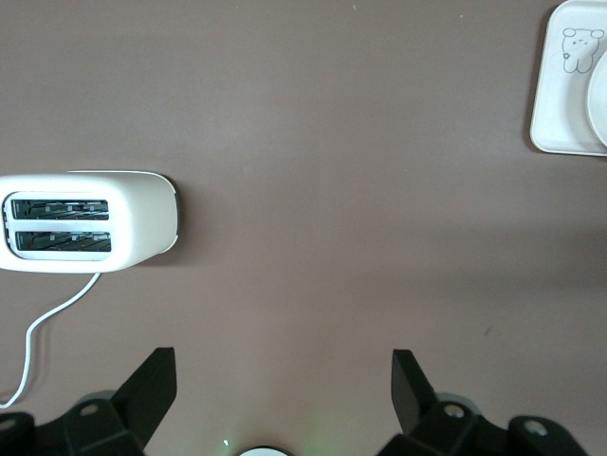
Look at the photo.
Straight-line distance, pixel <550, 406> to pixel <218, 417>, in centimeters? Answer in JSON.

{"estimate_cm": 60.4}

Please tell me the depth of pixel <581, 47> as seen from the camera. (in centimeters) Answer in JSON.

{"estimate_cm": 56.3}

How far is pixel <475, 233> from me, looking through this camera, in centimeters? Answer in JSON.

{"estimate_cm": 61.4}

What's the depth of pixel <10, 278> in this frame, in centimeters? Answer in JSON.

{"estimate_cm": 65.3}

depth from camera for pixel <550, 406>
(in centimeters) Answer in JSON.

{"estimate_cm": 65.5}

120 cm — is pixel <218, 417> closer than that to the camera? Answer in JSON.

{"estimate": true}

